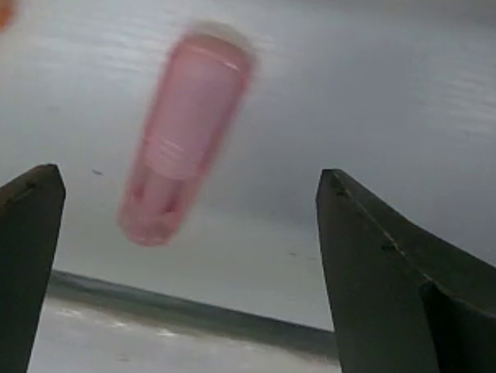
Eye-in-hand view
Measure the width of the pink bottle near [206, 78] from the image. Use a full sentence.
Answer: A grasp on the pink bottle near [206, 78] requires a jaw opening of about 2.7 cm.
